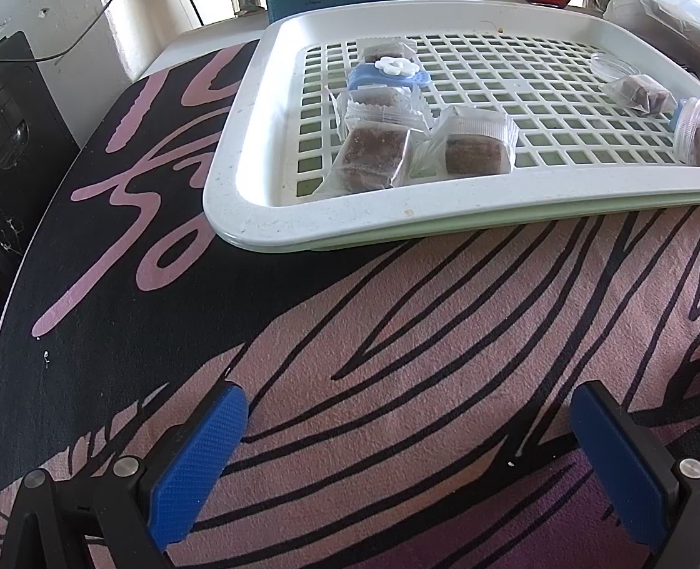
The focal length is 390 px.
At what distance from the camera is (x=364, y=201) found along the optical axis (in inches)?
4.35

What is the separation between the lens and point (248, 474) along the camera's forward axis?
0.104m

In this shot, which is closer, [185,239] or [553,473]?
[553,473]

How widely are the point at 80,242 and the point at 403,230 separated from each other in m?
0.179

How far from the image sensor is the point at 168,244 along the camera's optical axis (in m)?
0.164

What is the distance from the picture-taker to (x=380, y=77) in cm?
16.5

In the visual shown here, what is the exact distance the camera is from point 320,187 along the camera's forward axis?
0.144 m

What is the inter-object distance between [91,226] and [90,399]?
106 millimetres

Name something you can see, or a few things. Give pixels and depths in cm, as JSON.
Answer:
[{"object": "white flower knob", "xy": [391, 70], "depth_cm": 16.3}, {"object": "white plastic grid tray", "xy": [254, 205], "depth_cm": 11.8}, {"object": "pink-and-black printed cloth", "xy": [404, 330], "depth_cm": 12.6}]

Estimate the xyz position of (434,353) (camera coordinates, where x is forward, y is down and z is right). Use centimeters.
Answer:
(12.0, 2.2, 2.7)

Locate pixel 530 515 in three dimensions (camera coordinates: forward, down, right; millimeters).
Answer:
(85, 66, 48)

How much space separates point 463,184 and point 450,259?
0.038 meters

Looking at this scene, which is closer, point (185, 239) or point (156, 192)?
point (185, 239)

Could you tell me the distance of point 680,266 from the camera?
4.82 inches

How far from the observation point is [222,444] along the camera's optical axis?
0.316 feet

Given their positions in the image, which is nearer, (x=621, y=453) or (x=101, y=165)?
(x=621, y=453)

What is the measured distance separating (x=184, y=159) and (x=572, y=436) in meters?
0.230

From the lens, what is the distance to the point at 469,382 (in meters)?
0.112
